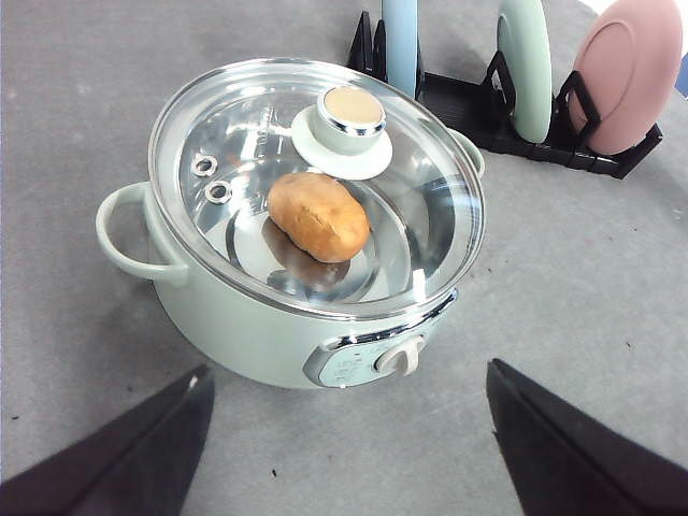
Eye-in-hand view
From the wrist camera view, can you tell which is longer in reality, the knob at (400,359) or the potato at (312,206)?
the potato
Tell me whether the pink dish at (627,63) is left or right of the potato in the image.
right
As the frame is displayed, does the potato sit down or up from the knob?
up
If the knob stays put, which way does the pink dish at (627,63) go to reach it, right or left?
left
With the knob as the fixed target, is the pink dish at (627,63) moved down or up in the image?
down
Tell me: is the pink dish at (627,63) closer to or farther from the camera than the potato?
farther
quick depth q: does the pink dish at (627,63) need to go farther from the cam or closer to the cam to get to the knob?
closer
